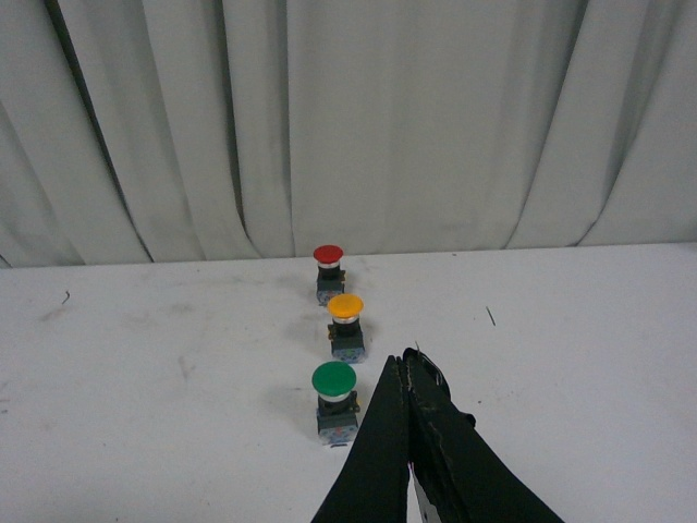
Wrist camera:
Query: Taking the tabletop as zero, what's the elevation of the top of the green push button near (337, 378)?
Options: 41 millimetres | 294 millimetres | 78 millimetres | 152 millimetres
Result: 78 millimetres
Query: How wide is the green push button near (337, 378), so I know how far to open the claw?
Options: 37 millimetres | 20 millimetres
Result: 37 millimetres
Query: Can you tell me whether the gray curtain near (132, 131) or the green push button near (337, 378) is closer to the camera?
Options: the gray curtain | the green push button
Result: the green push button
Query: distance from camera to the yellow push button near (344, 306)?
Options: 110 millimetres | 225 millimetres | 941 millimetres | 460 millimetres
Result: 460 millimetres
